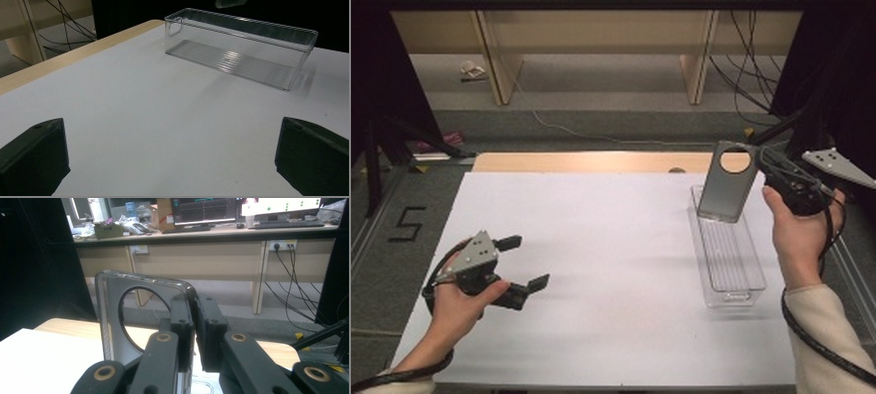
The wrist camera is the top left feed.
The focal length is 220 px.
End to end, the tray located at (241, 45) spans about 10.0 inches.
